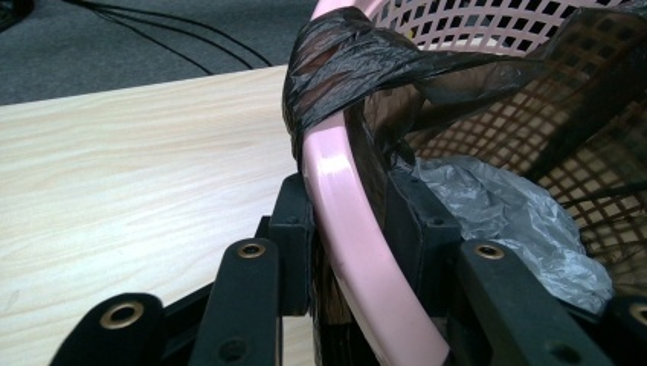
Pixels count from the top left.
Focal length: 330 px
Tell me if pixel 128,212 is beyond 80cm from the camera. no
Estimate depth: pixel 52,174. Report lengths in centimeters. 33.7
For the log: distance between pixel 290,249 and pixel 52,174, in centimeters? 37.5
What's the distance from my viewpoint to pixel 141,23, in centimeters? 134.3
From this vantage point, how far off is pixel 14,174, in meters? 0.331
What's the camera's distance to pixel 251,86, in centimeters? 43.7
